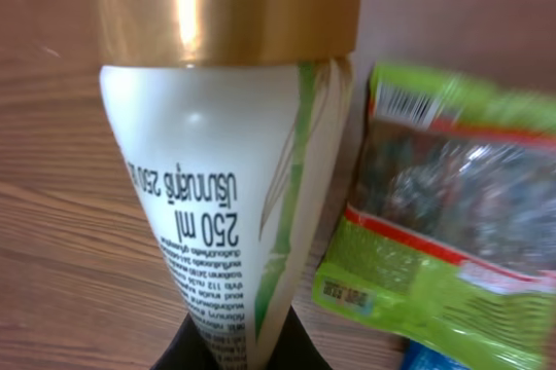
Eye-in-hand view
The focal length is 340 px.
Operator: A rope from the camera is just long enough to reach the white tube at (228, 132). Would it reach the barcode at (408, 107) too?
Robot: no
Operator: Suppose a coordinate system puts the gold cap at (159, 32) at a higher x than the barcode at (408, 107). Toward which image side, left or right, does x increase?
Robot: left
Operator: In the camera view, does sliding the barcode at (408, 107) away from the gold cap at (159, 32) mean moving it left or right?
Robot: right
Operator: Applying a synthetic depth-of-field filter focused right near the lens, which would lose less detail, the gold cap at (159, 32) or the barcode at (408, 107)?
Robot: the gold cap
